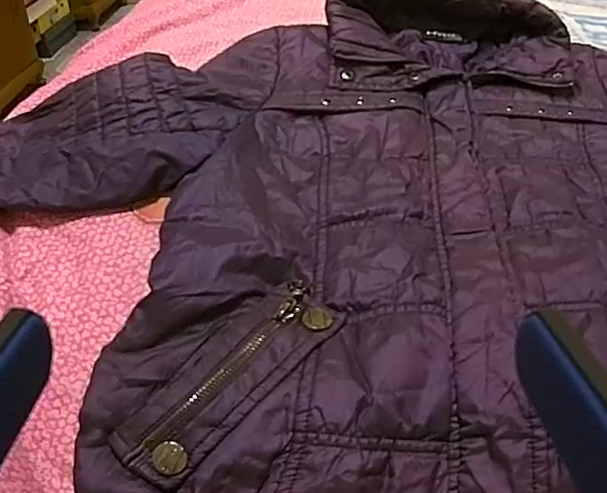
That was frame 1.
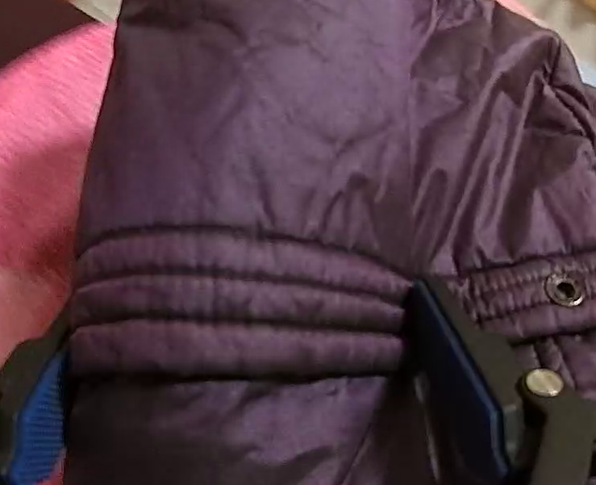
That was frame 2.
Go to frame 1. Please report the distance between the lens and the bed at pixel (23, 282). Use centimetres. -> It's roughly 33.4 cm from the lens.
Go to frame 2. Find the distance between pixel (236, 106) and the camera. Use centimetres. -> 9.7 cm, roughly.
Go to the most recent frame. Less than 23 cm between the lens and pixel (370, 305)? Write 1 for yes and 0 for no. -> 1
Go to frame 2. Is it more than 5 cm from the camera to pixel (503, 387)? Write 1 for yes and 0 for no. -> 1
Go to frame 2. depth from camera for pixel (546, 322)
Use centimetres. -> The camera is 12.5 cm from pixel (546, 322).
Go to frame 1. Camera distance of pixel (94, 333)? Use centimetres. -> It's about 31.2 cm away.
